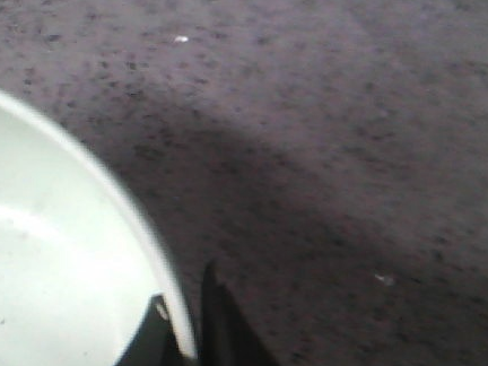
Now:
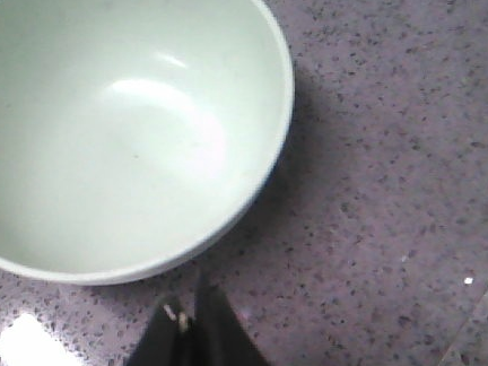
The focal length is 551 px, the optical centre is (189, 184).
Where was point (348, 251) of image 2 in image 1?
hidden
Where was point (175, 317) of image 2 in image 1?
on the gripper
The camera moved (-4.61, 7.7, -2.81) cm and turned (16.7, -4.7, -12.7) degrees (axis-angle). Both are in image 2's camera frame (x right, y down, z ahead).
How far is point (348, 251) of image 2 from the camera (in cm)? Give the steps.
Same point in image 1: hidden, so can't triangulate
Depth by eye ≈ 20.9 cm
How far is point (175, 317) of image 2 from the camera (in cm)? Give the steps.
Same point in image 1: it moves with the camera, so can't triangulate
Depth by eye ≈ 10.0 cm
